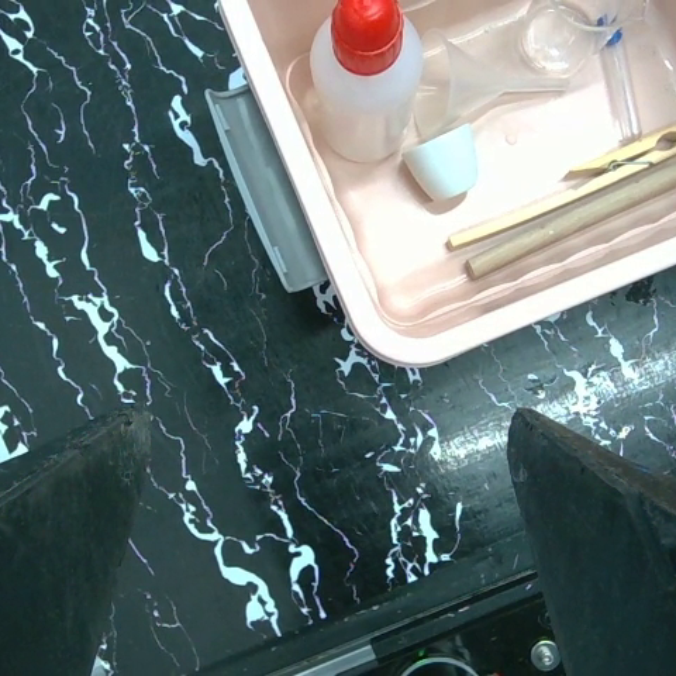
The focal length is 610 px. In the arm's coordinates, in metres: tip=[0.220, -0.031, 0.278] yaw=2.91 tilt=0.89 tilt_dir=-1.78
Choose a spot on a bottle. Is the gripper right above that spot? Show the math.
Bottle: pixel (365, 76)
Where the gripper would land: (338, 374)
Error right in the picture ≈ 0.013 m
Error up in the picture ≈ 0.152 m
Picture right, in the arm's axes = (cos(yaw), sin(yaw)) = (cos(2.91), sin(2.91)) = (-0.973, 0.230)
Picture up, in the arm's axes = (-sin(yaw), cos(yaw)) = (-0.230, -0.973)
Move = error right × picture right + error up × picture up = 0.013 × (-0.973, 0.230) + 0.152 × (-0.230, -0.973) = (-0.048, -0.145) m
Goal = tip + move = (0.220, -0.031) + (-0.048, -0.145) = (0.172, -0.176) m
Distance to move = √((-0.048)² + (-0.145)²) = 0.153 m
Lined up (within 0.02 m)? 0.153 ≥ 0.02, so no
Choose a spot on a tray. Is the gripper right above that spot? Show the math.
Tray: pixel (593, 282)
Where the gripper would land: (338, 374)
Error right in the picture ≈ 0.111 m
Error up in the picture ≈ 0.047 m
Picture right, in the arm's axes = (cos(yaw), sin(yaw)) = (cos(2.91), sin(2.91)) = (-0.973, 0.230)
Picture up, in the arm's axes = (-sin(yaw), cos(yaw)) = (-0.230, -0.973)
Move = error right × picture right + error up × picture up = 0.111 × (-0.973, 0.230) + 0.047 × (-0.230, -0.973) = (-0.119, -0.020) m
Goal = tip + move = (0.220, -0.031) + (-0.119, -0.020) = (0.101, -0.051) m
Distance to move = √((-0.119)² + (-0.020)²) = 0.121 m
Lined up (within 0.02 m)? 0.121 ≥ 0.02, so no
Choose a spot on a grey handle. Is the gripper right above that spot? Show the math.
Grey handle: pixel (264, 190)
Where the gripper would land: (338, 374)
Error right in the picture ≈ -0.035 m
Error up in the picture ≈ 0.091 m
Picture right, in the arm's axes = (cos(yaw), sin(yaw)) = (cos(2.91), sin(2.91)) = (-0.973, 0.230)
Picture up, in the arm's axes = (-sin(yaw), cos(yaw)) = (-0.230, -0.973)
Move = error right × picture right + error up × picture up = -0.035 × (-0.973, 0.230) + 0.091 × (-0.230, -0.973) = (0.013, -0.097) m
Goal = tip + move = (0.220, -0.031) + (0.013, -0.097) = (0.233, -0.128) m
Distance to move = √(0.013² + (-0.097)²) = 0.098 m
Lined up (within 0.02 m)? 0.098 ≥ 0.02, so no
